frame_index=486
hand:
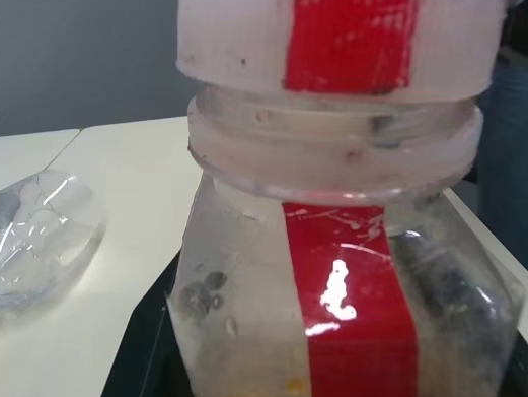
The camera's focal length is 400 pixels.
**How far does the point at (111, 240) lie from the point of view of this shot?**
30.8 cm

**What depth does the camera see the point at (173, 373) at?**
6.0 cm

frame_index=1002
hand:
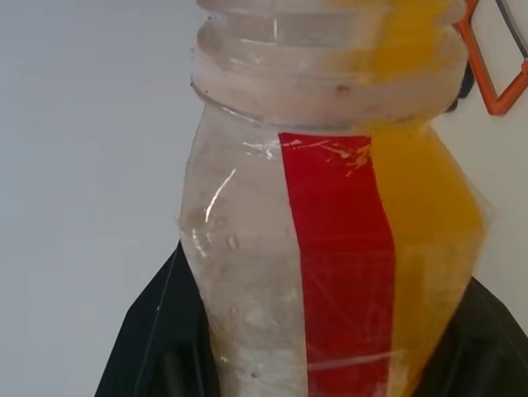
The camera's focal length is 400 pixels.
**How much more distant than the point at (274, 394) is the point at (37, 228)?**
47.1 cm

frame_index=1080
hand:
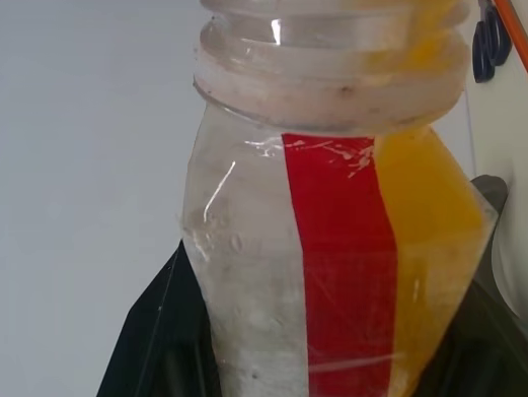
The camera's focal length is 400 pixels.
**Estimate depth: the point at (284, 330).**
6.3 cm

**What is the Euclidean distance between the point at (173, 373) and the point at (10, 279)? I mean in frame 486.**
27.0 cm

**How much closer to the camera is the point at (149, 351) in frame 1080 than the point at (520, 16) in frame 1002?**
30.4 cm

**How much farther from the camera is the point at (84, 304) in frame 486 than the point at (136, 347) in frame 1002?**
19.3 cm

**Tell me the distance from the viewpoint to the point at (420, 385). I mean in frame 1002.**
7.0 cm

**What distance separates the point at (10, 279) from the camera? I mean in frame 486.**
27.6 cm

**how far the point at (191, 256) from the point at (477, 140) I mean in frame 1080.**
54.4 cm

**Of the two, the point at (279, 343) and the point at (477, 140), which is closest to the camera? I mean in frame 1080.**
the point at (279, 343)

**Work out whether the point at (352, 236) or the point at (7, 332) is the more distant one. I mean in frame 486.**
the point at (7, 332)

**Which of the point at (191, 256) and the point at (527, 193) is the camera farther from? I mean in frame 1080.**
the point at (527, 193)

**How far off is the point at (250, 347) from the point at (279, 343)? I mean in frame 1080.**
0.5 cm

